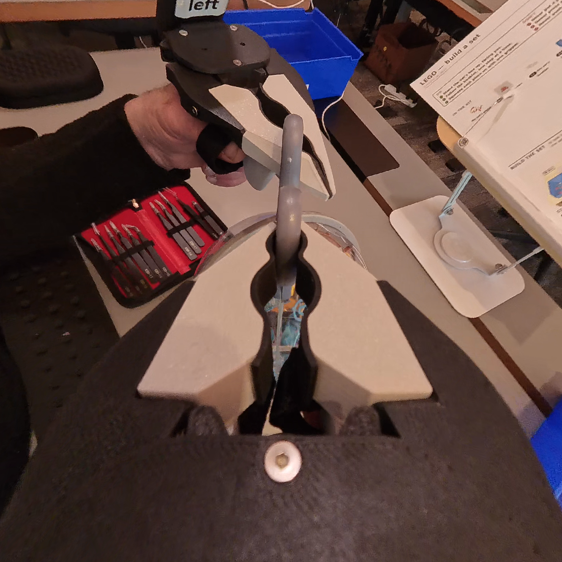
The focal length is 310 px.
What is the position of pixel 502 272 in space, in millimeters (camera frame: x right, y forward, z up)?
(392, 534, 18)

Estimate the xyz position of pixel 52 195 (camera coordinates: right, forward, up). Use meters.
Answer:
(-0.218, 0.289, 0.084)

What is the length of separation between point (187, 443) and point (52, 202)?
332 millimetres

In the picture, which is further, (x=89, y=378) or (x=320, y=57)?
(x=320, y=57)

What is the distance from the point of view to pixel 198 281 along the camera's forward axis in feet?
0.310

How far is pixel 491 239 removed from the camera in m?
0.569

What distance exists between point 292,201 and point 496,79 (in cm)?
48.1

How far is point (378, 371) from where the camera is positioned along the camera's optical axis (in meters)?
0.070

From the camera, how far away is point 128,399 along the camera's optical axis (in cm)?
6.5

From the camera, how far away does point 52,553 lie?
45 millimetres

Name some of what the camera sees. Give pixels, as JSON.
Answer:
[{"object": "clear round container", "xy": [340, 233]}]

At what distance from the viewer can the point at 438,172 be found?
5.881 feet

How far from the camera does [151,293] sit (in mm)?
420

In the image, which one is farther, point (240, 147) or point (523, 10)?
point (523, 10)

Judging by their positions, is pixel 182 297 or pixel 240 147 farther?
pixel 240 147

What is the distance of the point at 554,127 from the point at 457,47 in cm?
19.0

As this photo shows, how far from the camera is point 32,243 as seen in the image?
327mm

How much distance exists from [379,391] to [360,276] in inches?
1.54
